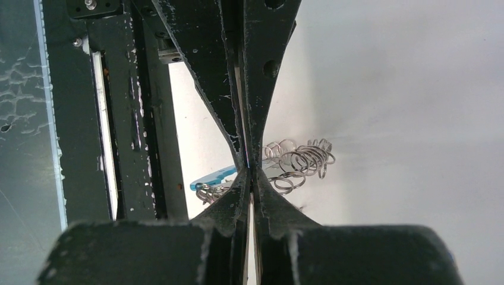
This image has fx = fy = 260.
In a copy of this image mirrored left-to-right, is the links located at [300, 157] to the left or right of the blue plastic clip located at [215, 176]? Left
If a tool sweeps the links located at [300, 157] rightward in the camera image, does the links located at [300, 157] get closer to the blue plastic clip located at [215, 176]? No
